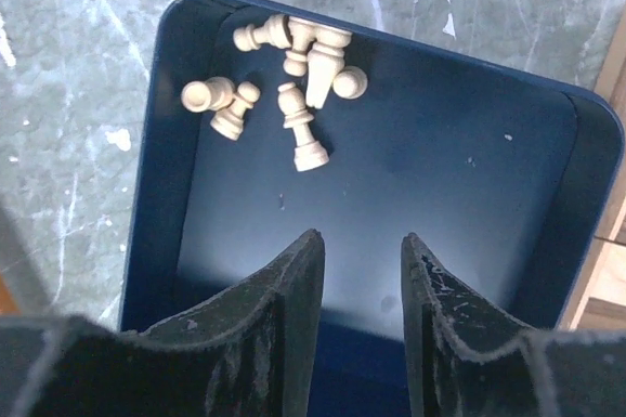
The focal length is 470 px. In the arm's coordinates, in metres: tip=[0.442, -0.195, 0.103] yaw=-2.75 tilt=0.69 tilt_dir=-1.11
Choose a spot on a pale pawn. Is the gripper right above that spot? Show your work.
Pale pawn: at (227, 121)
Where the gripper would land: (379, 181)
Offset right in the image ≈ -0.073 m
Offset up in the image ≈ 0.031 m
Image right, in the arm's axes = (cos(yaw), sin(yaw)) = (cos(-2.75), sin(-2.75)) = (-0.924, -0.382)
Image up, in the arm's axes = (-sin(yaw), cos(yaw)) = (0.382, -0.924)
Move = offset right · image right + offset up · image up = -0.073 · (-0.924, -0.382) + 0.031 · (0.382, -0.924) = (0.079, -0.001) m
Target = tip + move = (0.442, -0.195) + (0.079, -0.001) = (0.521, -0.196) m
Distance to move = √(0.079² + (-0.001)²) = 0.079 m
Lined up (within 0.02 m)? 0.079 ≥ 0.02, so no
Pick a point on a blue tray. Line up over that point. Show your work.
Blue tray: at (472, 145)
Where the gripper would land: (379, 181)
Offset right in the image ≈ 0.046 m
Offset up in the image ≈ 0.020 m
Image right, in the arm's axes = (cos(yaw), sin(yaw)) = (cos(-2.75), sin(-2.75)) = (-0.924, -0.382)
Image up, in the arm's axes = (-sin(yaw), cos(yaw)) = (0.382, -0.924)
Move = offset right · image right + offset up · image up = 0.046 · (-0.924, -0.382) + 0.020 · (0.382, -0.924) = (-0.035, -0.036) m
Target = tip + move = (0.442, -0.195) + (-0.035, -0.036) = (0.407, -0.231) m
Distance to move = √((-0.035)² + (-0.036)²) = 0.050 m
Already lined up (within 0.02 m)? 0.050 ≥ 0.02, so no
